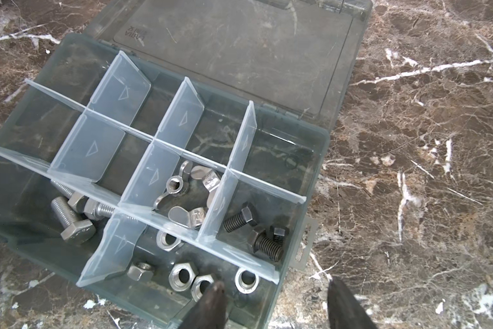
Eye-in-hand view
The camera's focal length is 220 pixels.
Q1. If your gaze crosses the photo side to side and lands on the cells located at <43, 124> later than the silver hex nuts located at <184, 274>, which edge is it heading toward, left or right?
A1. left

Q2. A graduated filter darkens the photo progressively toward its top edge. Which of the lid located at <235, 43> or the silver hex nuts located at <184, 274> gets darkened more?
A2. the lid

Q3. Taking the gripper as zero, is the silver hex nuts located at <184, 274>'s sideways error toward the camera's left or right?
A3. left

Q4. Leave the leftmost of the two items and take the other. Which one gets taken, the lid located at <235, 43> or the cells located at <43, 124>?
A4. the lid

